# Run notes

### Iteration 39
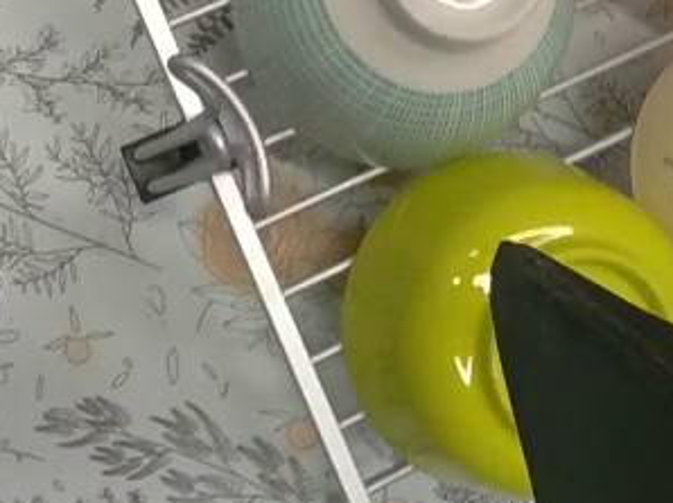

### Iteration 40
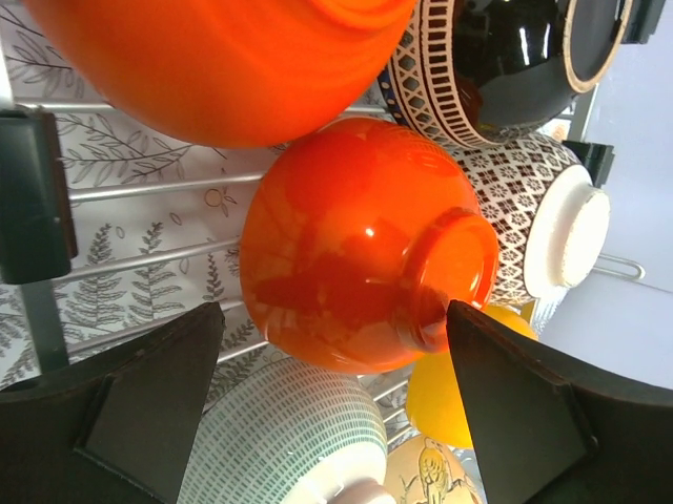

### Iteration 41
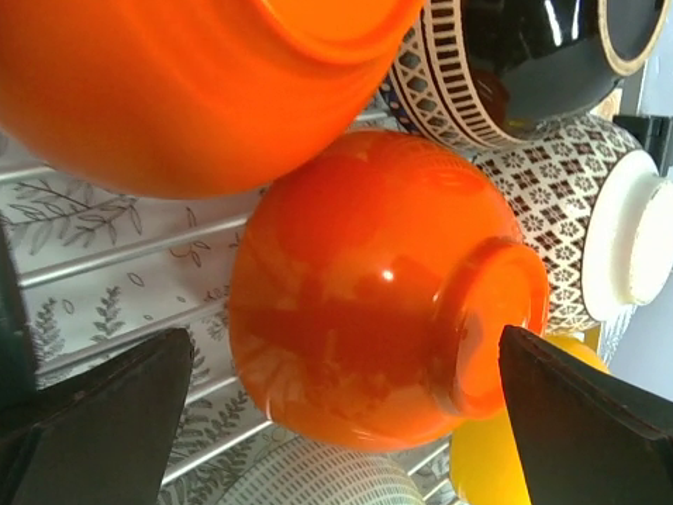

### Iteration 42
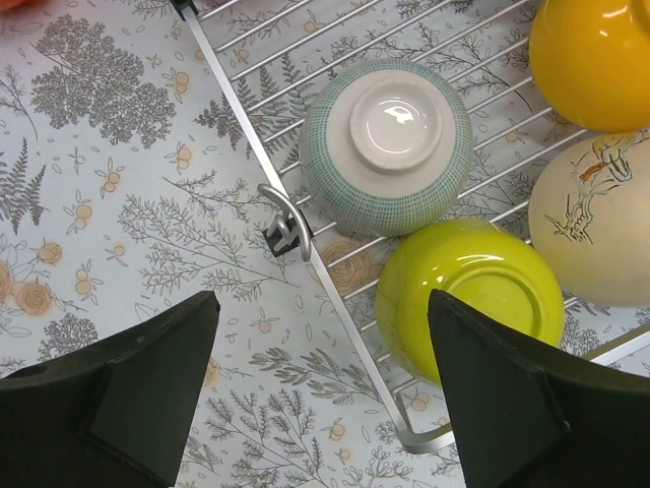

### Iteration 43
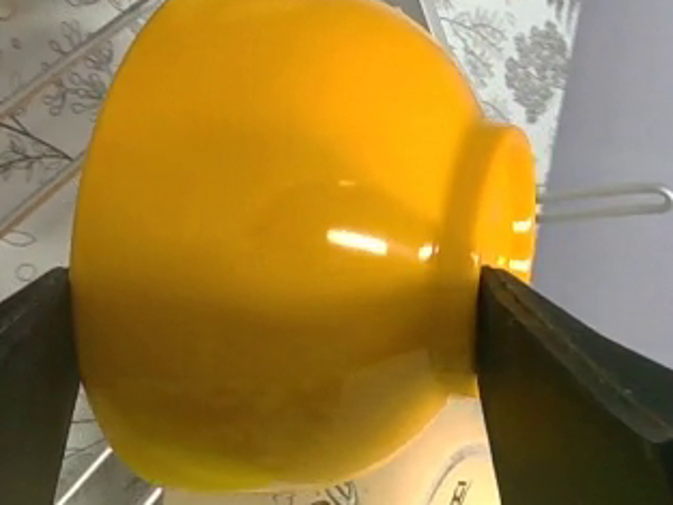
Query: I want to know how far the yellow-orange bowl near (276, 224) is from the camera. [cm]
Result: 13.1 centimeters.
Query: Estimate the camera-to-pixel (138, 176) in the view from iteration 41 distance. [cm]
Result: Pixel (138, 176) in the view from iteration 41 sits about 11.2 centimeters away.
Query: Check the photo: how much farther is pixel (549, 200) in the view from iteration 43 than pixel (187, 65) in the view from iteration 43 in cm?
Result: Around 21.5 centimeters, I think.
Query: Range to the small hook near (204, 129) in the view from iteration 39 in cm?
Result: I'd estimate 25.1 centimeters.
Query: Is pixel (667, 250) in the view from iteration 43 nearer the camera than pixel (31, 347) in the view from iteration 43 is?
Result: no
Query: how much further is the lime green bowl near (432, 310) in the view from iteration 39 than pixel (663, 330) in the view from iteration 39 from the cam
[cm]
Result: My estimate is 14.4 centimeters.
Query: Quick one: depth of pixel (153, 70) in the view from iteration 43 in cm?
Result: It's roughly 14.1 centimeters from the lens.
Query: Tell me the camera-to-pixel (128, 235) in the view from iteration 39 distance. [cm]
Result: Pixel (128, 235) in the view from iteration 39 sits about 31.8 centimeters away.
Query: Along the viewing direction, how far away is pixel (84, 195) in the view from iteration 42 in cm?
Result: It's about 31.8 centimeters away.
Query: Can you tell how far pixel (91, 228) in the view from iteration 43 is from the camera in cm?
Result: Pixel (91, 228) in the view from iteration 43 sits about 13.4 centimeters away.
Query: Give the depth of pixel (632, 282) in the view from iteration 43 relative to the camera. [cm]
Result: About 48.8 centimeters from the camera.
